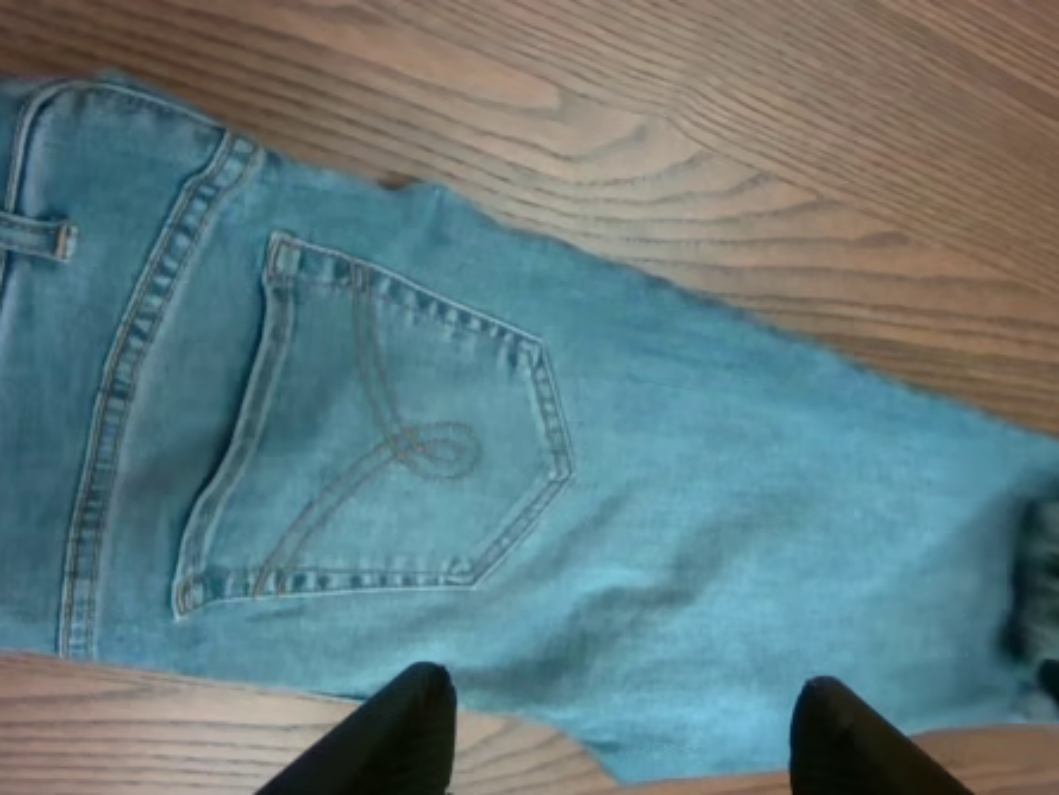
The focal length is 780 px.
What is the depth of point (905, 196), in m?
0.381
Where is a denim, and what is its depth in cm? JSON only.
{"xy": [305, 439], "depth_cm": 29.2}
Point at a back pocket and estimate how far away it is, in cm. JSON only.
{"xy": [396, 467], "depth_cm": 31.1}
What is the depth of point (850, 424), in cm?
39.3
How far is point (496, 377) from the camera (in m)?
0.321
